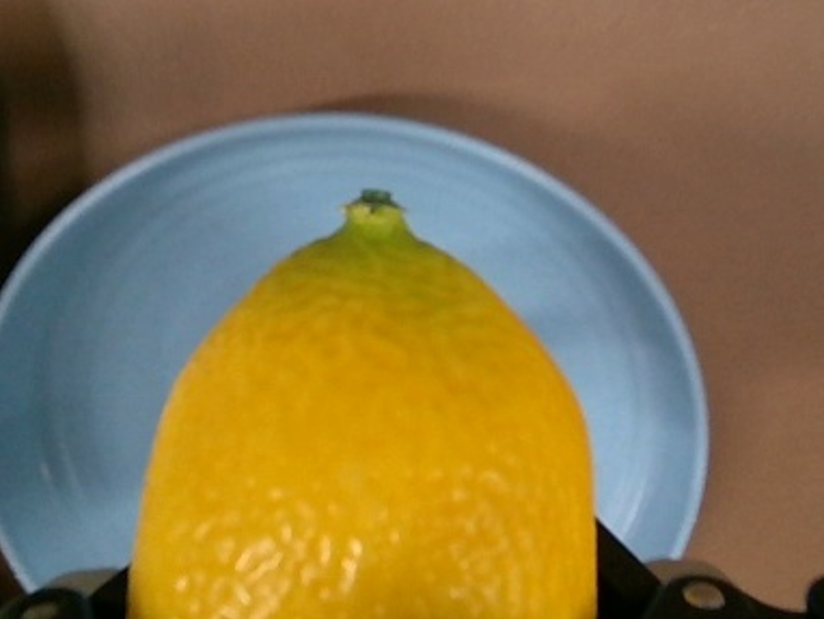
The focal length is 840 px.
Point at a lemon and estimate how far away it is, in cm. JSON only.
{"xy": [365, 525], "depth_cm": 8.6}
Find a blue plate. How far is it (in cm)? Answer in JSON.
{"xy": [100, 313], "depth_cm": 22.3}
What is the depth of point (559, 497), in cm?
9.9
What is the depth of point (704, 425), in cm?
21.9
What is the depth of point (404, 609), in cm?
8.4
